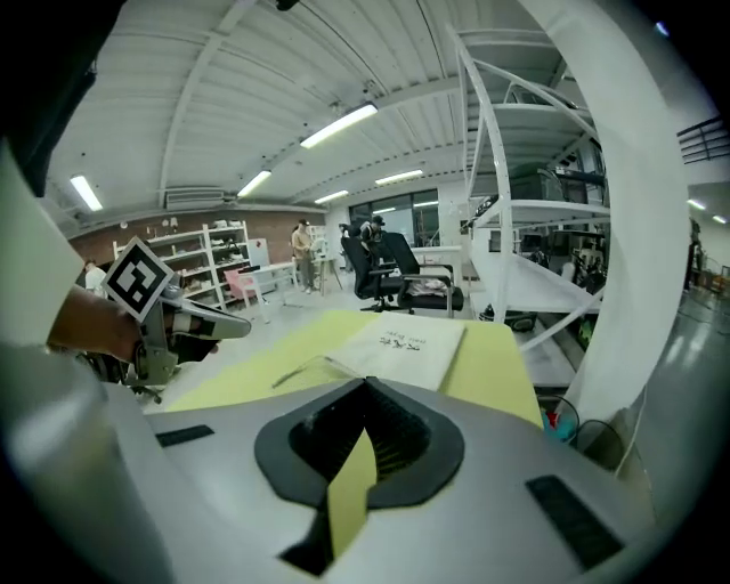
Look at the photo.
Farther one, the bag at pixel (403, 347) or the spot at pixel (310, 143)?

The spot at pixel (310, 143)

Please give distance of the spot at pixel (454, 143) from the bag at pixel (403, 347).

4.33 m

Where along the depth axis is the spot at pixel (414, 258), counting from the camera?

1.58 m

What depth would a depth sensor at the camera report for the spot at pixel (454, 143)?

2.65 m

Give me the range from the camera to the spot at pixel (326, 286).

4.19 m

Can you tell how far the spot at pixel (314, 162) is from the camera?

3.14 m

